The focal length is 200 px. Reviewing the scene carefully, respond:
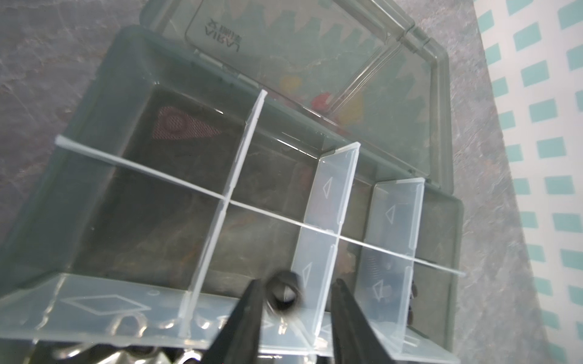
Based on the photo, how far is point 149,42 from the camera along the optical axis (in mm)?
113

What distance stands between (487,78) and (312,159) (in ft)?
1.271

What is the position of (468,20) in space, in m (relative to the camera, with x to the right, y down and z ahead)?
(0.295, -0.248, 0.347)

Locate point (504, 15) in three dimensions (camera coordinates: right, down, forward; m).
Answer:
(0.374, -0.269, 0.363)

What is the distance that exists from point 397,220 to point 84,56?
0.846 ft

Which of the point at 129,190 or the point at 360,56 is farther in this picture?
the point at 360,56

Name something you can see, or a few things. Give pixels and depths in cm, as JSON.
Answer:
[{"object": "blurred black nut", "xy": [283, 293], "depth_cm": 14.7}]

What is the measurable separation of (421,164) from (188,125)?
0.265 metres

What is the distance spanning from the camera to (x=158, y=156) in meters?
0.140

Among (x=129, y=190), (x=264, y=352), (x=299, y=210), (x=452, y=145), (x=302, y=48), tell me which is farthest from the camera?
(x=452, y=145)

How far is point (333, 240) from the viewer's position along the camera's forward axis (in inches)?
5.15

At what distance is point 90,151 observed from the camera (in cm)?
8.7

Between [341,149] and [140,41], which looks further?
[341,149]

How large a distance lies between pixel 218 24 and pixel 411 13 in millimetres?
276

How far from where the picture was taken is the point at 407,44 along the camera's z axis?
0.269m

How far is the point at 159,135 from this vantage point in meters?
0.141

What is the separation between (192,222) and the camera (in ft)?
0.474

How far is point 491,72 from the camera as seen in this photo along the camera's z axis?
393mm
